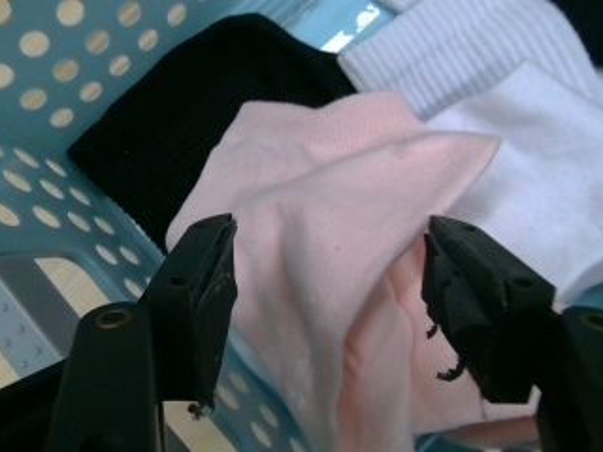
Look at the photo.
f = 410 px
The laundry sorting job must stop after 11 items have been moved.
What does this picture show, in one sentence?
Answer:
It shows a black gripper reaching into a blue perforated basket that holds pink, black and white fabric items.
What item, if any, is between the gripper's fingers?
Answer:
A soft pink fabric item, possibly a sock
At what distance from the camera does the surface at (485, 21) appear? Report lengths in cm.
Answer:
14.9 centimetres
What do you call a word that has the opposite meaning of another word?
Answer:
An antonym
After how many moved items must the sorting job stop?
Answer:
11 items
By how much does the camera's distance to the surface at (89, 102) exceed its distance to the surface at (319, 385)? Report lengths in cm.
Answer:
4.7 centimetres
what depth is the surface at (353, 366) at
Report lengths in cm.
Answer:
11.4 centimetres
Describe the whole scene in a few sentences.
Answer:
A black two-fingered gripper is positioned over a light blue plastic basket with round holes in its sides. Inside the basket are soft fabric items in pink, black and white, some with ribbed knit that makes them look like socks. The pink item lies in the middle, between the gripper's fingers.
Tell me whether the surface at (308, 76) is closer to the camera than the pink sock at (338, 217).
Answer:
no
